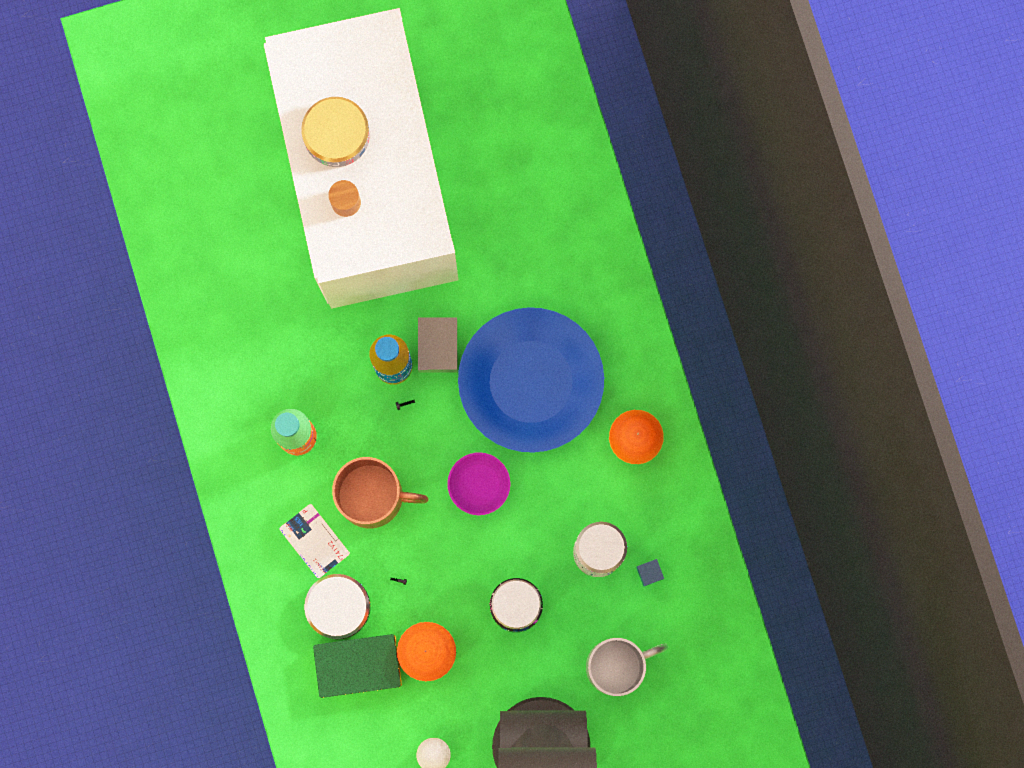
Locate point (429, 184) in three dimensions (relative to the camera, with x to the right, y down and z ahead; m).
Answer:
(-0.105, -0.253, 2.838)

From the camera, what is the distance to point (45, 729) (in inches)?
143.37

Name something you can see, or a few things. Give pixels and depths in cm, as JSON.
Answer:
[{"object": "sponge", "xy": [357, 665], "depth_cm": 292.1}, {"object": "bottle", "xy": [294, 432], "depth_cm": 283.8}]

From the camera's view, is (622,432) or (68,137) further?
(68,137)

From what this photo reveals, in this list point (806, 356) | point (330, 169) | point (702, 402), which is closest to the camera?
point (330, 169)

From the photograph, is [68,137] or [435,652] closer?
[435,652]

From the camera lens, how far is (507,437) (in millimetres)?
2978

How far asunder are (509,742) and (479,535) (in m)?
0.365

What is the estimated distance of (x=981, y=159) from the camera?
376.5cm

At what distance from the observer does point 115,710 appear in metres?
3.646

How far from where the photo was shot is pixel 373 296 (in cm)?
300.0

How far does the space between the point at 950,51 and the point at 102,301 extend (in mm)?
1490

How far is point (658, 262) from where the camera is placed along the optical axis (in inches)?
147.33

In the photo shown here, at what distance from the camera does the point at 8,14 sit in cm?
379.7

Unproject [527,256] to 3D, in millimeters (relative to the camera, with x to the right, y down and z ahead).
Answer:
(21, -173, 3028)

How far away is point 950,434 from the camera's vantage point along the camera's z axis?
2.448 metres

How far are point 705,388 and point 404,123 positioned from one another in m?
1.037

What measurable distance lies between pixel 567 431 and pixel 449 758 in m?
0.457
